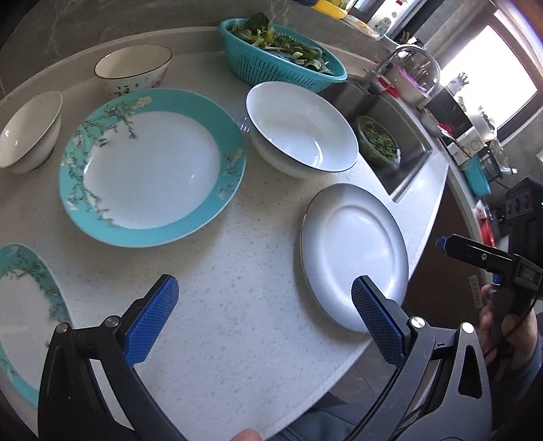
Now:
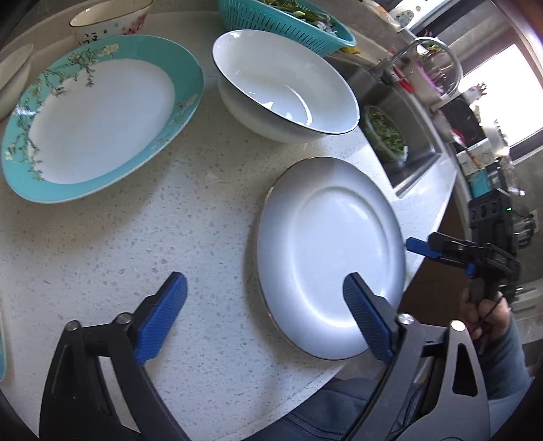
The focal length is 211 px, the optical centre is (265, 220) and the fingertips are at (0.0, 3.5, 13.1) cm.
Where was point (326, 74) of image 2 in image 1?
[329, 113]
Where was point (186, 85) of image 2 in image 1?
[228, 140]
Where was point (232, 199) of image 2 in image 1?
[278, 227]
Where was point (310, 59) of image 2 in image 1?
[315, 102]
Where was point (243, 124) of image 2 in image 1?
[274, 167]
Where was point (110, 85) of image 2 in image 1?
[153, 137]
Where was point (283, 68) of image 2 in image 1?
[295, 113]
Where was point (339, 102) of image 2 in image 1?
[342, 137]
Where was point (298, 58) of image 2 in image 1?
[305, 103]
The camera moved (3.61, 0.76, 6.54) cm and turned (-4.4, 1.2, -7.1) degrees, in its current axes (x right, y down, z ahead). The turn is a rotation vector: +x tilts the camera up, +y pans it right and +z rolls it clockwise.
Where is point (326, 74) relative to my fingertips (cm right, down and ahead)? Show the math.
Match in image 1: (329, 113)
Lens distortion: too large to triangulate
Estimated depth ≈ 22.2 cm
Right of the camera ≈ 8.0 cm
Down from the camera ≈ -19.4 cm
Offset = (right, down, depth) − fingertips = (8.0, -19.4, 22.2) − (0.0, 3.5, 13.1) = (8.0, -22.9, 9.1) cm
Would closing now pinch that exact spot? no
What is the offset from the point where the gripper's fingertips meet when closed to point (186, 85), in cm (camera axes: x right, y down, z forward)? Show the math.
Match in image 1: (228, 140)
Lens distortion: too large to triangulate
Estimated depth ≈ 16.3 cm
Right of the camera ≈ -7.6 cm
Down from the camera ≈ -13.0 cm
Offset = (right, down, depth) − fingertips = (-7.6, -13.0, 16.3) − (0.0, 3.5, 13.1) = (-7.6, -16.5, 3.2) cm
Would closing now pinch that exact spot? no
